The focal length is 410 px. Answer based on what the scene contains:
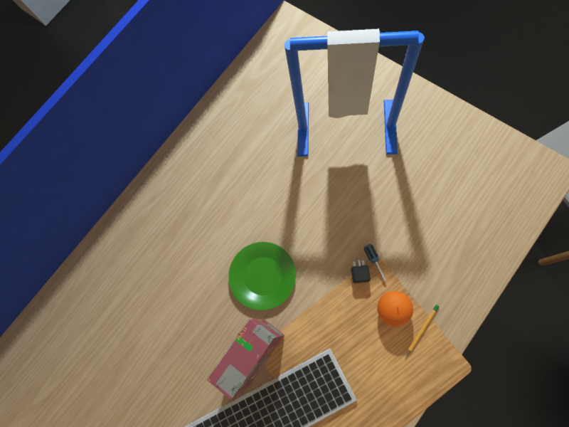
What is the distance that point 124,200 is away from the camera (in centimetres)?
115.7

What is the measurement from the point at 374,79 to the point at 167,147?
627mm

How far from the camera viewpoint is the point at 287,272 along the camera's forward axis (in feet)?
3.417

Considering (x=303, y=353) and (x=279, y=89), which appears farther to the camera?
(x=279, y=89)

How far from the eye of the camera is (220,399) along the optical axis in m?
0.994

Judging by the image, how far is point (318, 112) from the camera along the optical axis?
3.798 ft

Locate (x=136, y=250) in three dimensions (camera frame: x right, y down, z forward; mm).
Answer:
(-405, 100, 1115)

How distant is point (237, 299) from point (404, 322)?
1.329 ft

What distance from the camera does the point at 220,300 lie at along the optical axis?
41.51 inches

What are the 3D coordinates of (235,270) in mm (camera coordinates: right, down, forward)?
(-126, 146, 1056)

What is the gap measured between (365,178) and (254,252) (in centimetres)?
35.3

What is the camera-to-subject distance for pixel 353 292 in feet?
3.352

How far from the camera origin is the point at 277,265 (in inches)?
41.61

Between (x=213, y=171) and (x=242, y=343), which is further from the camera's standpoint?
(x=213, y=171)

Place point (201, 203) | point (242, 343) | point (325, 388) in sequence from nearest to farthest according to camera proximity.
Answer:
point (242, 343) < point (325, 388) < point (201, 203)

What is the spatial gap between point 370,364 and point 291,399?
20.5 centimetres

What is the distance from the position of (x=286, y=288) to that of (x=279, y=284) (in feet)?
0.081

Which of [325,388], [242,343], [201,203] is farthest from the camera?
[201,203]

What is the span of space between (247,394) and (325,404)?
0.185 m

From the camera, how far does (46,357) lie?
1.068 metres

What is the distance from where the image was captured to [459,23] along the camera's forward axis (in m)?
2.099

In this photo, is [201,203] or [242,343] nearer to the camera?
[242,343]

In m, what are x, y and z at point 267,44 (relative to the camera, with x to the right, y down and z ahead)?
(-0.053, -0.511, 1.234)
